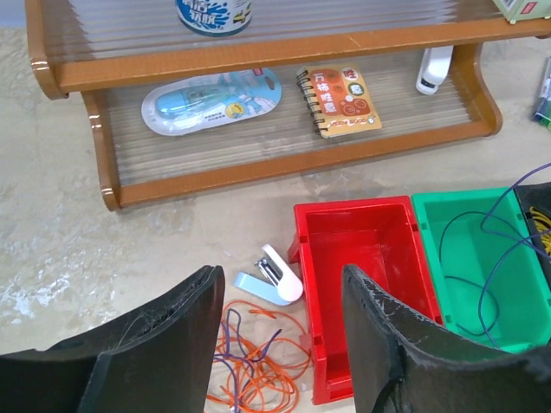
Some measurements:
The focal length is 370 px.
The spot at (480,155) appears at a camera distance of 49 centimetres.
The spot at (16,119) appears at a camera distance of 44 centimetres.
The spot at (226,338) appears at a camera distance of 38 centimetres.
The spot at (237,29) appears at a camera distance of 32 centimetres.
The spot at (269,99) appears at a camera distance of 46 centimetres.
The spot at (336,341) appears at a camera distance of 38 centimetres.
